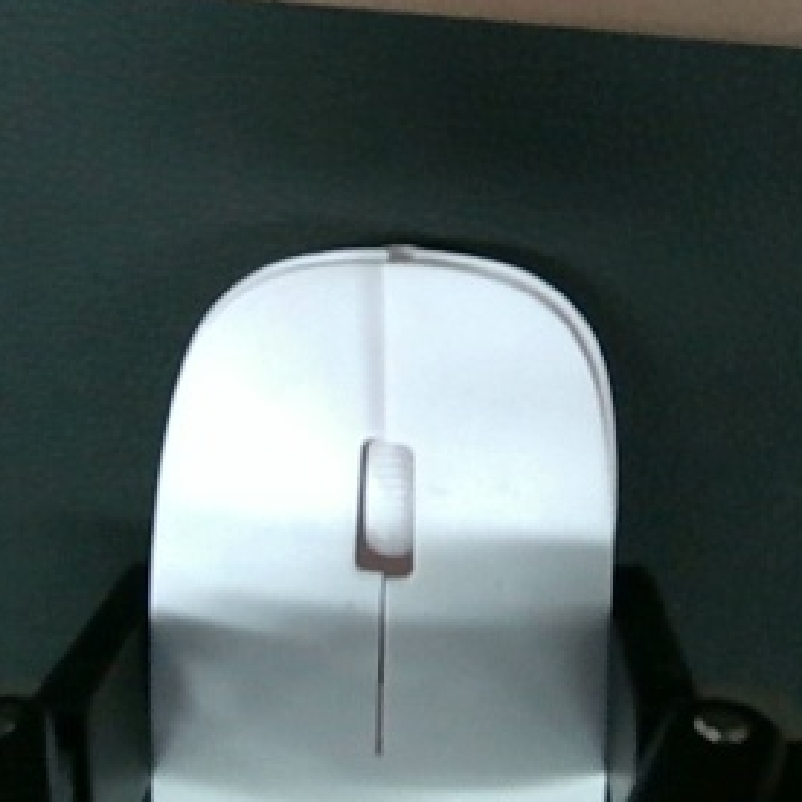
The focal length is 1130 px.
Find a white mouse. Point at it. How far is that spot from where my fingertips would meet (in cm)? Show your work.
Where the fingertips would meet: pixel (386, 659), depth ≈ 16.4 cm
White mouse: pixel (385, 533), depth ≈ 13.2 cm
Ahead = object depth − fingertip depth = 13.2 − 16.4 = -3.2 cm
Right of the fingertips ≈ 0.2 cm
Down from the fingertips ≈ -2.7 cm
Total distance = √(ahead² + right² + down²) = √((-3.2)² + 0.2² + (-2.7)²) = 4.2 cm
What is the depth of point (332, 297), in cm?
13.3
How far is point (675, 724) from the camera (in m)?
0.114
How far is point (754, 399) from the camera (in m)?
0.157
